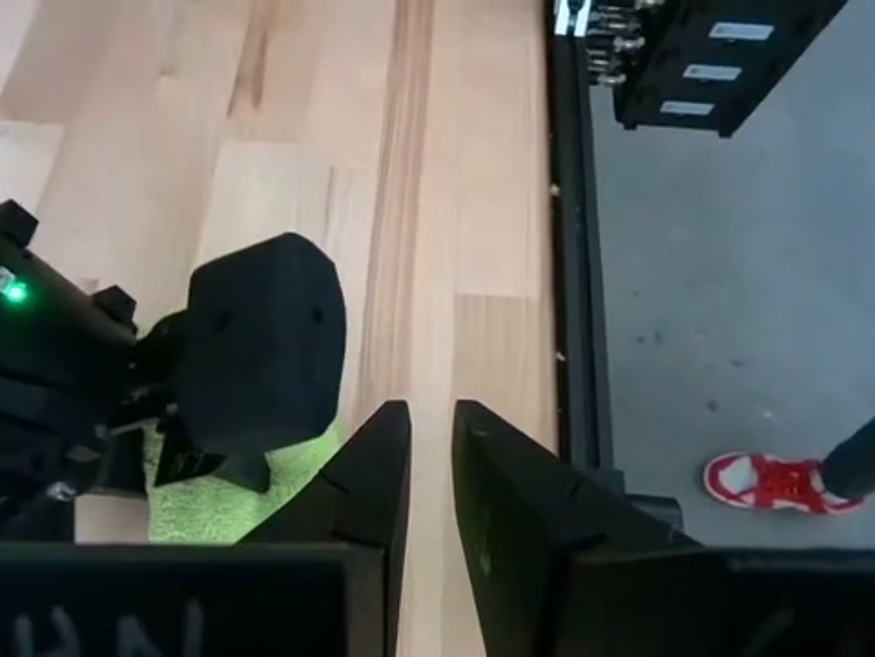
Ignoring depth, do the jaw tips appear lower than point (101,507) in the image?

no

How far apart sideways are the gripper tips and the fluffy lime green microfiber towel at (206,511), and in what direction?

left: 3.4 inches

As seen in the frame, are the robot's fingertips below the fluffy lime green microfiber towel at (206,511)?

no

